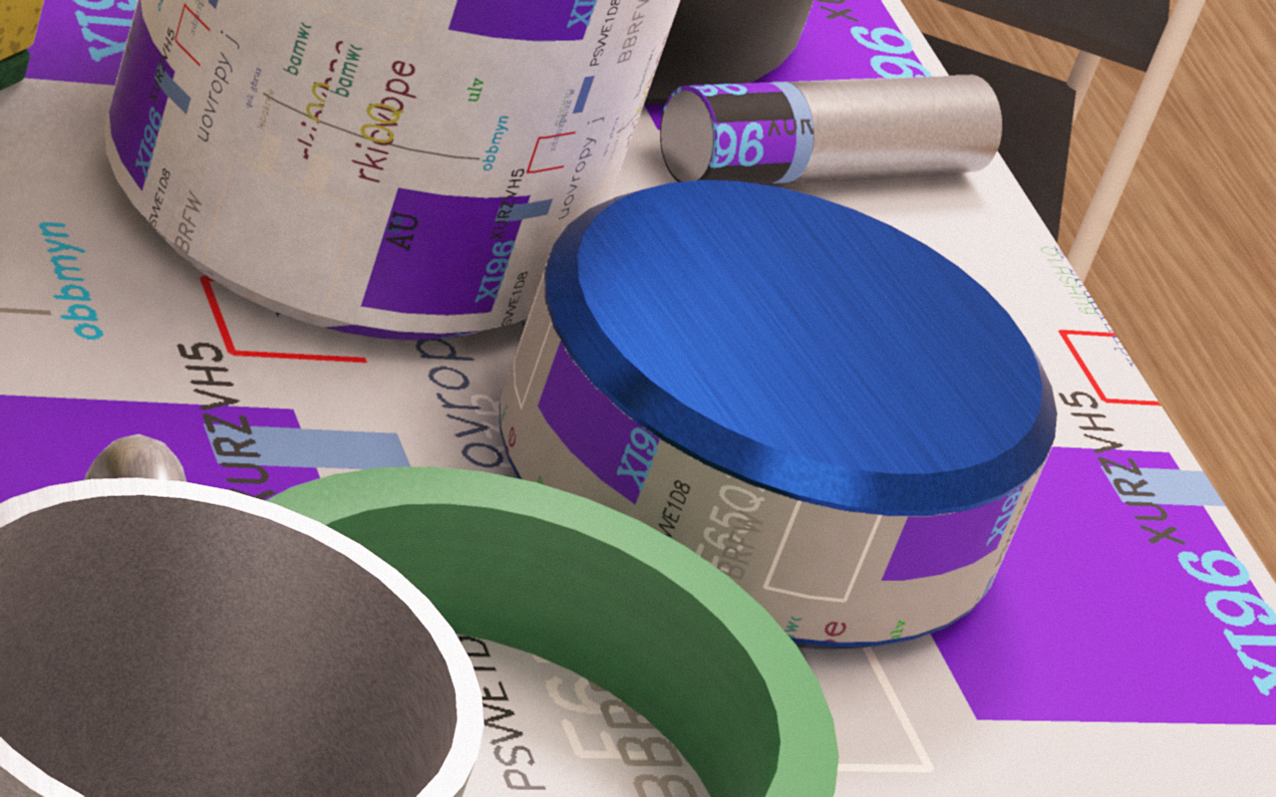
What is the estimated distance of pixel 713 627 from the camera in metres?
0.599

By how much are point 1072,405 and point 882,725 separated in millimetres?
110

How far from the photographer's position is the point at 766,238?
2.185ft

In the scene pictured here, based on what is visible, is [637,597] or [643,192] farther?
[643,192]

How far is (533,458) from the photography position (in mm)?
641

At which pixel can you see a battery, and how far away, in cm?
[830, 130], 74.4 cm

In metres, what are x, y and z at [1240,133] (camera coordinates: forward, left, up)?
(2.732, -0.399, 0.175)

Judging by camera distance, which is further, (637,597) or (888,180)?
(888,180)

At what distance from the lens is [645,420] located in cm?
62.0

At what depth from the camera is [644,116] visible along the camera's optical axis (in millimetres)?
758

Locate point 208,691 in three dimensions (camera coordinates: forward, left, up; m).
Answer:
(0.509, 0.053, -0.036)

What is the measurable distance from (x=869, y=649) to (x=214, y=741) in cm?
15.9

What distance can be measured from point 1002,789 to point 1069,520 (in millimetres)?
78

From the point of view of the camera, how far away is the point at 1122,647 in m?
0.665

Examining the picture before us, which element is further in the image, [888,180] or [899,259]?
[888,180]

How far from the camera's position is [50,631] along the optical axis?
0.498m

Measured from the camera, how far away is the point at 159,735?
0.513 m

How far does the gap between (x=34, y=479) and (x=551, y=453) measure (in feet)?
0.261
